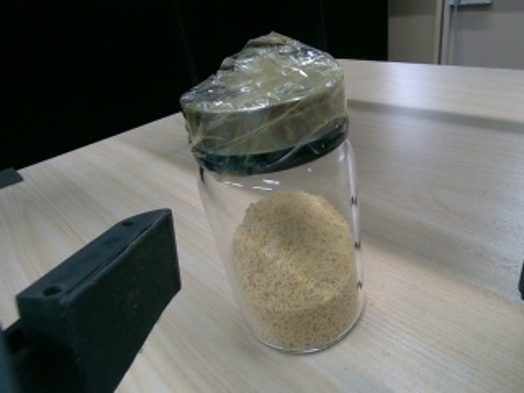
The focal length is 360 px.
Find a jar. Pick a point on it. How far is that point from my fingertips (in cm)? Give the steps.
Where the fingertips would meet: at (341, 217), depth ≈ 11.2 cm
Jar: at (264, 112), depth ≈ 9.9 cm
Forward = object depth - fingertip depth = 9.9 - 11.2 = -1.3 cm
Right of the fingertips ≈ -2.3 cm
Down from the fingertips ≈ -3.0 cm
Total distance = √(forward² + right² + down²) = √((-1.3)² + (-2.3)² + (-3.0)²) = 4.0 cm
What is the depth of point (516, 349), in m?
0.144
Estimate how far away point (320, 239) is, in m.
0.124
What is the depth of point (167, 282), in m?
0.083
